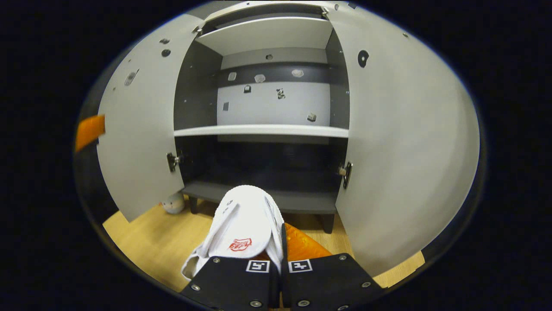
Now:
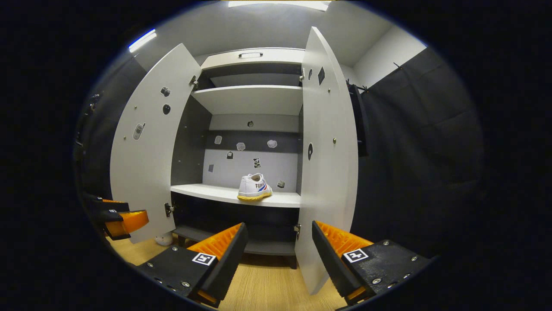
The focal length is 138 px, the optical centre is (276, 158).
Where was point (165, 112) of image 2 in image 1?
[165, 55]
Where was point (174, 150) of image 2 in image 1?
[177, 91]
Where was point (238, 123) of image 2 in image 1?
[255, 58]
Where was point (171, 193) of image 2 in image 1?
[176, 139]
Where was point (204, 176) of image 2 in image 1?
[218, 117]
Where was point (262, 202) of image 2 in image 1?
[294, 133]
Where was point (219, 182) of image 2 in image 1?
[236, 120]
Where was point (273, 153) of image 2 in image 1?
[300, 83]
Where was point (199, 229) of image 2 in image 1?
[213, 182]
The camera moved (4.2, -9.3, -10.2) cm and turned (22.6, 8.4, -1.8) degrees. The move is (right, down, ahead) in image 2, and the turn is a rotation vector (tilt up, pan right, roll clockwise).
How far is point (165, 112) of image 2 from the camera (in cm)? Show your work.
In image 1: (165, 55)
Lens distortion: too large to triangulate
Depth: about 33.4 cm
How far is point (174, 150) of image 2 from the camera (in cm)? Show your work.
In image 1: (177, 91)
Lens distortion: too large to triangulate
Depth: about 43.0 cm
